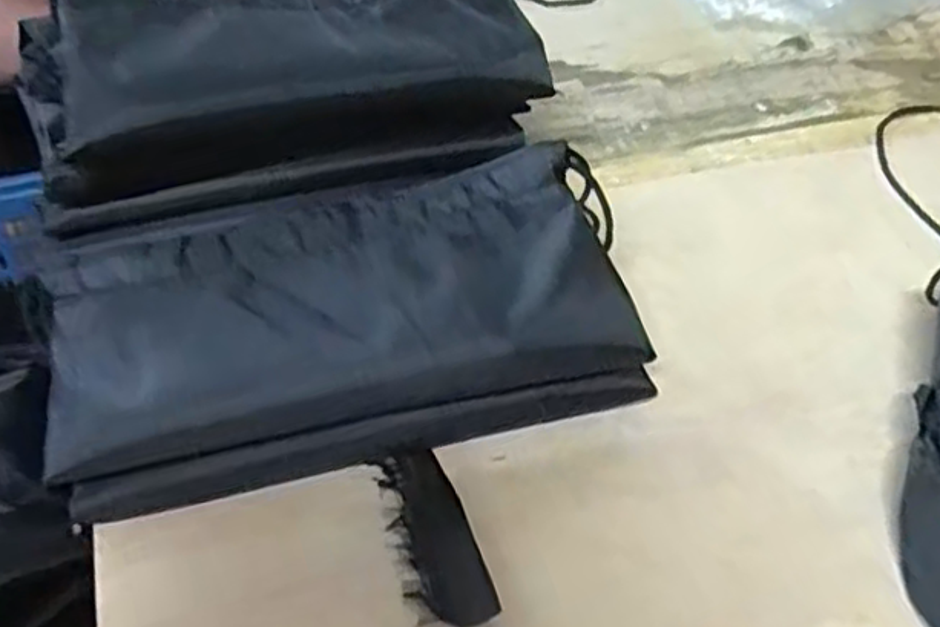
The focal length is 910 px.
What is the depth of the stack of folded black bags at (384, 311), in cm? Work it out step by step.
Edges: (44, 440), (636, 307)
Real size ≈ 31.4 cm
Size in the image = √((636 - 44)² + (440 - 307)²) = 607 px
Distance = focal length × real size / size in the image = 910 × 31.4 / 607 = 47.1 cm
